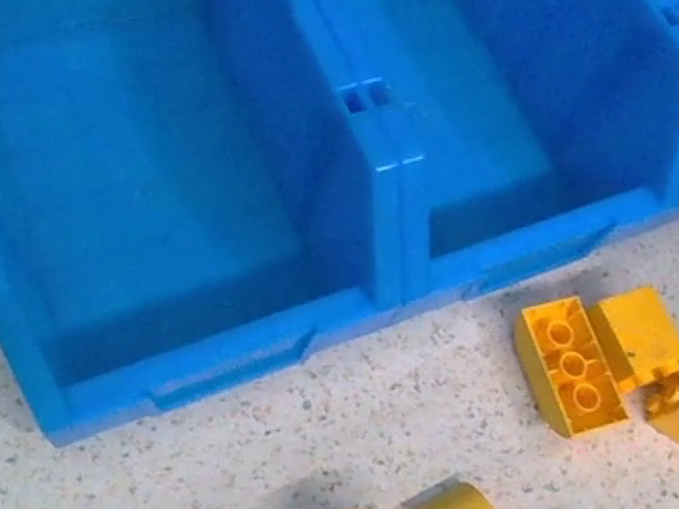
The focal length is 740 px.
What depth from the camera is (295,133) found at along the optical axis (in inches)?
13.00

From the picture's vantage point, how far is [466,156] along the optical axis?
41.3cm

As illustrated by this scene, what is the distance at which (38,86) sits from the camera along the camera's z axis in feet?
1.268

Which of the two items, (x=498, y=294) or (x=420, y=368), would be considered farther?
(x=498, y=294)

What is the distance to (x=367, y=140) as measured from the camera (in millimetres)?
272

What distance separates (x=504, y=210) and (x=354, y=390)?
0.130 m

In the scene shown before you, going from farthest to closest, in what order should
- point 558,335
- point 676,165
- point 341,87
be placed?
1. point 558,335
2. point 676,165
3. point 341,87

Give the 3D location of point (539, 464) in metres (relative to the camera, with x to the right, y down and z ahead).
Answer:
(0.095, 0.100, 0.350)

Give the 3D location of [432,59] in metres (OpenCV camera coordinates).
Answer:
(0.054, -0.113, 0.438)

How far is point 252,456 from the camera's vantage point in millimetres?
328

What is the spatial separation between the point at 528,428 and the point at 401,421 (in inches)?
2.46

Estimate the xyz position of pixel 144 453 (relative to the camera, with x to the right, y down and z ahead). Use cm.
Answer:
(-8.7, 8.9, 32.1)

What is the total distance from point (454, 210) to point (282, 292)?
0.343 feet

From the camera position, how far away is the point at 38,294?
32.8 centimetres

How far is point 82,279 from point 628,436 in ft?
0.908

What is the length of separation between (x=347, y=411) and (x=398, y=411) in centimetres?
2.5

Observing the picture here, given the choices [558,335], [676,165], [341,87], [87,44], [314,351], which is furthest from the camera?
[87,44]

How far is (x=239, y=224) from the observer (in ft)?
1.221

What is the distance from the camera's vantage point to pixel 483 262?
1.070ft

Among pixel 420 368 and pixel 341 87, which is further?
pixel 420 368

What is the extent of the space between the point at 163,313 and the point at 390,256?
0.120 meters

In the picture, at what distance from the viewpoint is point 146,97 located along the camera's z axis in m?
0.395
